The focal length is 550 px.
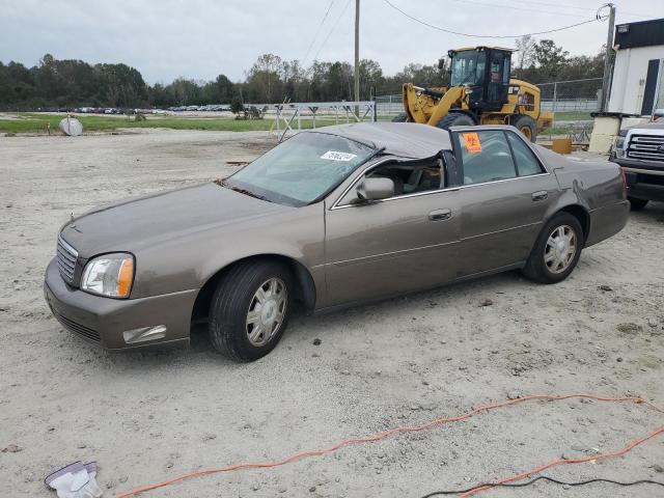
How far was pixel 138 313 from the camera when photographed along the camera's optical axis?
3199 millimetres

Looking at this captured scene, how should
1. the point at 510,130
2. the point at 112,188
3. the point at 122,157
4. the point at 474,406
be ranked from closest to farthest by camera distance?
the point at 474,406 < the point at 510,130 < the point at 112,188 < the point at 122,157

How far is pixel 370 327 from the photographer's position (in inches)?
168

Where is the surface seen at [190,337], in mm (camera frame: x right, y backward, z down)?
(-942, -3629, 590)

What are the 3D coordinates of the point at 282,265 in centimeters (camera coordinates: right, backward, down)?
(-34, -373, 11)

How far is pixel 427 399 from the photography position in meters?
3.29

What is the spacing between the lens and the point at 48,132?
2961 centimetres

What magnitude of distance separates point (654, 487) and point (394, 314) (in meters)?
2.25

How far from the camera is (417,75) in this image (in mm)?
70438

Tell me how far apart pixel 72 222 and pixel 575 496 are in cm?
365

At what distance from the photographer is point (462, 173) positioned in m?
4.56

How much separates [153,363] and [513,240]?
3129 mm

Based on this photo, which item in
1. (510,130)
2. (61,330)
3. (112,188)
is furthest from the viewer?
(112,188)

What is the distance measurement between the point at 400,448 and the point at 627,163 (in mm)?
6919

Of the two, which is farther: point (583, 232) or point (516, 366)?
point (583, 232)

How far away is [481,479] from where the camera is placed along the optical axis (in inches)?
103

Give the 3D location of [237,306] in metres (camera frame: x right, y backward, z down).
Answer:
(-0.59, -3.41, 0.36)

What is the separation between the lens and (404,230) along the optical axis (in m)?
4.10

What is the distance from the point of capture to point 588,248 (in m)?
6.54

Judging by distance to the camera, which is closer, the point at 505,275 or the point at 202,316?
the point at 202,316

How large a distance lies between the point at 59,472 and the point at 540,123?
20442mm

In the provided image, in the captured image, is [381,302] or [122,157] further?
[122,157]

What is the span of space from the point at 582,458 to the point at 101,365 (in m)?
2.93
